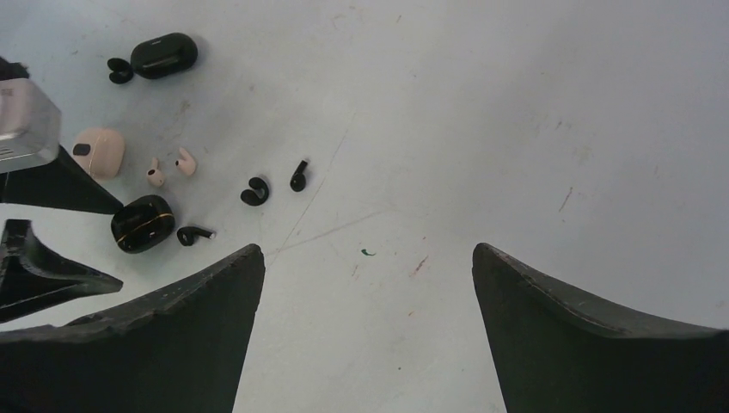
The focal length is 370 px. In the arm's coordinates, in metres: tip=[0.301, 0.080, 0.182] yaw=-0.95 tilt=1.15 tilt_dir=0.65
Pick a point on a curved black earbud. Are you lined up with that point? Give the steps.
Curved black earbud: pixel (297, 182)
Going straight down, the gripper lands at: (384, 281)
Offset right in the picture ≈ -0.076 m
Offset up in the picture ≈ 0.089 m
Picture right, in the arm's axes = (cos(yaw), sin(yaw)) = (cos(-0.95), sin(-0.95)) = (0.582, -0.813)
Picture up, in the arm's axes = (-sin(yaw), cos(yaw)) = (0.813, 0.582)
Move = offset right × picture right + offset up × picture up = -0.076 × (0.582, -0.813) + 0.089 × (0.813, 0.582) = (0.028, 0.114) m
Target = tip + move = (0.301, 0.080) + (0.028, 0.114) = (0.329, 0.194) m
Distance to move = √(0.028² + 0.114²) = 0.117 m
Lined up (within 0.02 m)? 0.117 ≥ 0.02, so no
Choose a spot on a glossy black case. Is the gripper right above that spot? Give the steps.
Glossy black case: pixel (162, 56)
Going straight down, the gripper lands at: (384, 281)
Offset right in the picture ≈ -0.213 m
Offset up in the picture ≈ 0.220 m
Picture right, in the arm's axes = (cos(yaw), sin(yaw)) = (cos(-0.95), sin(-0.95)) = (0.582, -0.813)
Picture up, in the arm's axes = (-sin(yaw), cos(yaw)) = (0.813, 0.582)
Move = offset right × picture right + offset up × picture up = -0.213 × (0.582, -0.813) + 0.220 × (0.813, 0.582) = (0.055, 0.301) m
Target = tip + move = (0.301, 0.080) + (0.055, 0.301) = (0.356, 0.381) m
Distance to move = √(0.055² + 0.301²) = 0.306 m
Lined up (within 0.02 m)? 0.306 ≥ 0.02, so no
